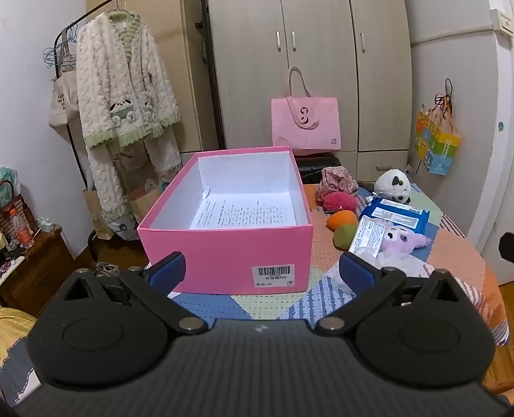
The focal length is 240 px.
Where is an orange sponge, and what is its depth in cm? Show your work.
Pixel: (342, 219)
Endpoints: (326, 223), (356, 215)
Span in pixels = sqrt((356 - 326)**2 + (223 - 215)**2) = 31 px
Actual span ~ 5.3 cm
Depth = focal length * actual span / span in pixels = 240 * 5.3 / 31 = 41.0 cm
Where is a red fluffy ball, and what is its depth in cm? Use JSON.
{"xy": [340, 201], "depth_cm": 43.3}
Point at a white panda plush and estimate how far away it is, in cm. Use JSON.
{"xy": [394, 185], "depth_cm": 42.5}
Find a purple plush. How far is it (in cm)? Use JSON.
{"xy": [399, 237], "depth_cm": 31.4}
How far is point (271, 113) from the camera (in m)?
1.061
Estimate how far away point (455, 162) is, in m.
0.766
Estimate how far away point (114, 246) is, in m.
1.435
